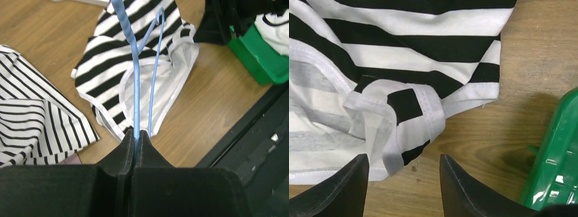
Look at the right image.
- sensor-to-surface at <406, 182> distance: 23 centimeters
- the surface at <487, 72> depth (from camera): 21 centimeters
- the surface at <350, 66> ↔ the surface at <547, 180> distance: 17 centimeters
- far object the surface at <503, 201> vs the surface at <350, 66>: the surface at <350, 66>
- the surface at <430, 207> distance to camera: 23 centimeters
